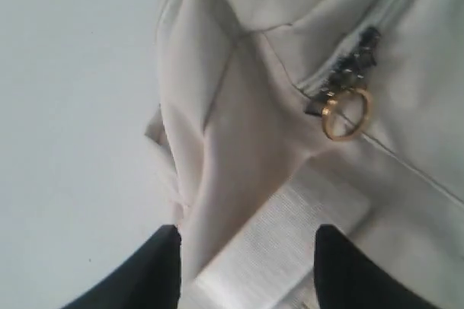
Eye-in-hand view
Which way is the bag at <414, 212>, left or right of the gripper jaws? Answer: I'm going with right.
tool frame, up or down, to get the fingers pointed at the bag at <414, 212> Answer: Move the gripper down.
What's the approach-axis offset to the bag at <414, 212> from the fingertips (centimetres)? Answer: Around 8.8 cm to go.
